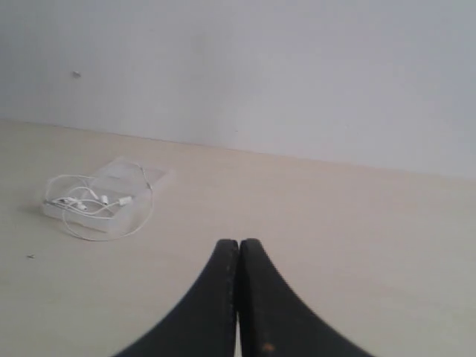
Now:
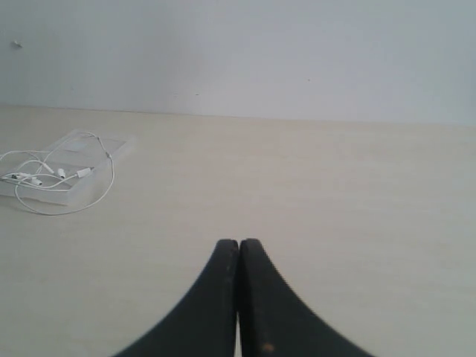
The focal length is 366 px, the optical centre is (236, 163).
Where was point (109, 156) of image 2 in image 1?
[150, 187]
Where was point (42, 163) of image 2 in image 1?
[88, 190]
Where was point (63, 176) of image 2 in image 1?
[106, 203]
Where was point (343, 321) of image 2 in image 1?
out of view
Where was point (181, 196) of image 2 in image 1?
[214, 234]
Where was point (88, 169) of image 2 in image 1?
[129, 197]
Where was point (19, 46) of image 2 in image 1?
[78, 75]
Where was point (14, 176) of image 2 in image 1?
[62, 200]
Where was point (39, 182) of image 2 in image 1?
[84, 207]
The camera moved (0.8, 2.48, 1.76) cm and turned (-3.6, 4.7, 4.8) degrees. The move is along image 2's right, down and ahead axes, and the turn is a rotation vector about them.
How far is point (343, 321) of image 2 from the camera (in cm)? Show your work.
In image 1: out of view, so can't triangulate
Depth ≈ 32.1 cm
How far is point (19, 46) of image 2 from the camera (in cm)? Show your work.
In image 1: (78, 75)
Lens distortion: small
Corrected for the turn = (78, 75) rotated by (3.6, -4.7, -4.8) degrees = (30, 62)
Parallax in y = 62 - 46 = 16 px
Pixels from centre = 62 - 163 = -101 px
Depth = (focal length * move down - pixels from centre * move ahead) / parallax = (366 * 2.48 - (-101) * 1.76) / 16 = (907.68 - (-177.76)) / 16 = 1085.44 / 16 = 67.8 cm
